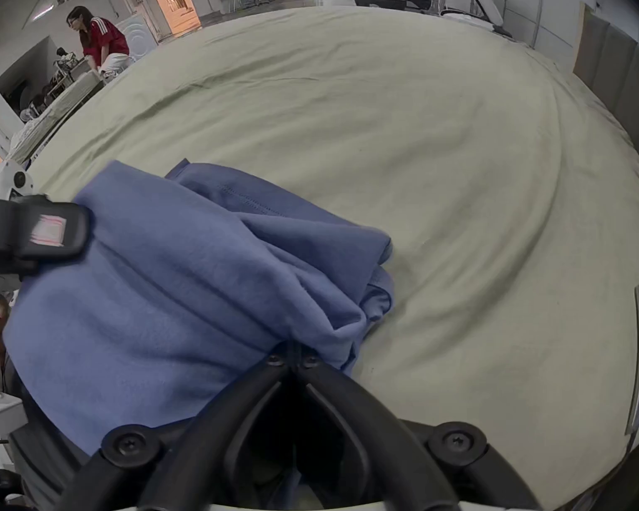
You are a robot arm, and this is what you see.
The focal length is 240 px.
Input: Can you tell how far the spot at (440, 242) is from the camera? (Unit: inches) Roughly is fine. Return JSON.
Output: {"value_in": 5}
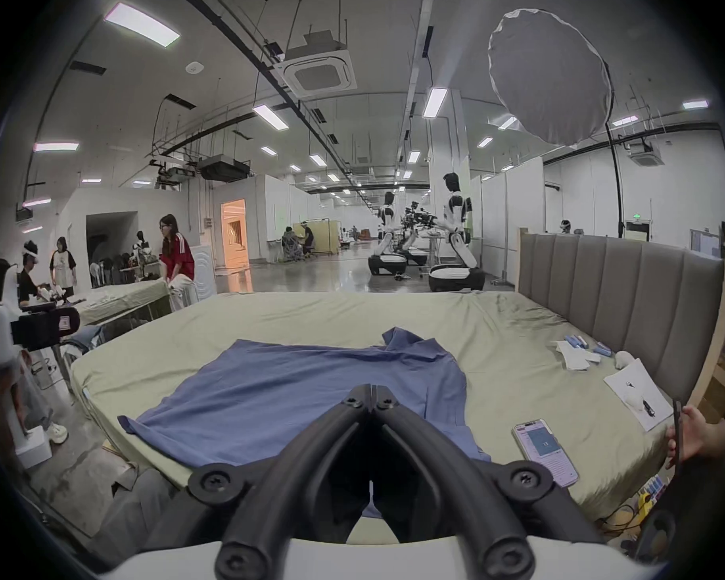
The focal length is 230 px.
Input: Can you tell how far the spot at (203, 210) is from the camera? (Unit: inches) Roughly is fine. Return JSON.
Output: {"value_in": 253}
